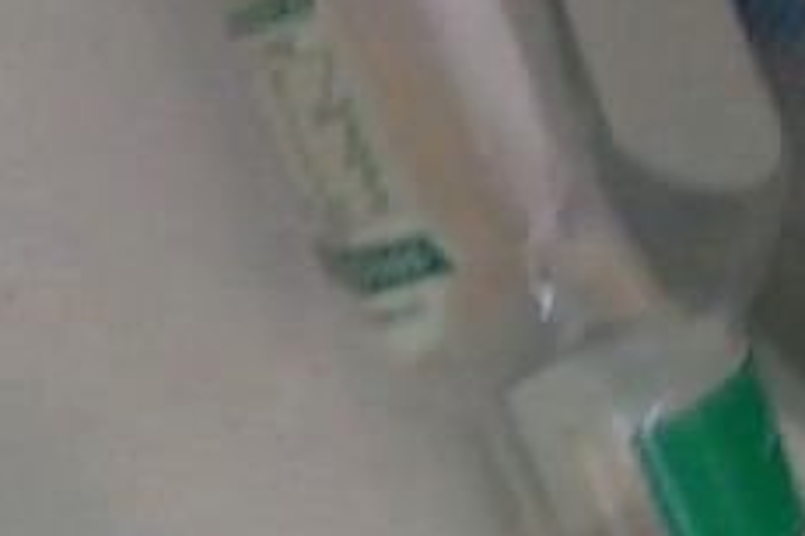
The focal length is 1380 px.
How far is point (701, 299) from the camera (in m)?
0.192
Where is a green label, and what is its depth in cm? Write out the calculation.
Pixel: (726, 492)
Endpoints: (658, 512), (784, 459)
Apparent size = sqrt((784 - 658)^2 + (512 - 459)^2) = 137 px
Real size: about 2.0 cm
Depth = focal length * real size / apparent size = 1380 * 2.0 / 137 = 20.1 cm
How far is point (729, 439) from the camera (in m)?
0.188
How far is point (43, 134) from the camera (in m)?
0.205
